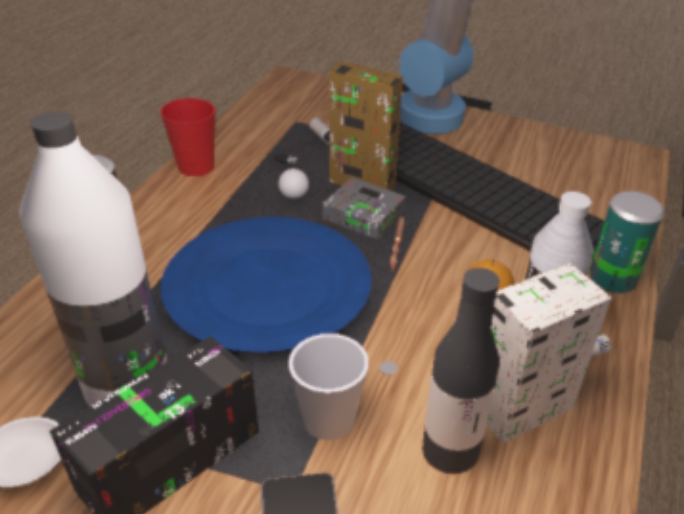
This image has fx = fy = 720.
1. I need to know which is nearer the camera, the can seen at column 625, row 242 or the box seen at column 364, row 125.
The nearer one is the can.
2. Depth of the bowl seen at column 18, row 453 from the viewer? [millimetres]
Maybe 718 millimeters.
3. Please report the distance between the lens and the bottle seen at column 91, row 261. [millimetres]
Around 633 millimeters.
4. Give me the range from the camera to the spot at pixel column 200, row 233. [millimetres]
The spot at pixel column 200, row 233 sits about 1003 millimeters away.
5. What depth would a depth sensor at the camera report for the spot at pixel column 319, row 417? [millimetres]
The camera is 702 millimeters from the spot at pixel column 319, row 417.
6. Range to the spot at pixel column 416, row 89? [millimetres]
I'd say 1201 millimeters.
7. Identify the one closer to the camera: the spot at pixel column 491, row 424 or the spot at pixel column 514, row 139.
The spot at pixel column 491, row 424, it seems.
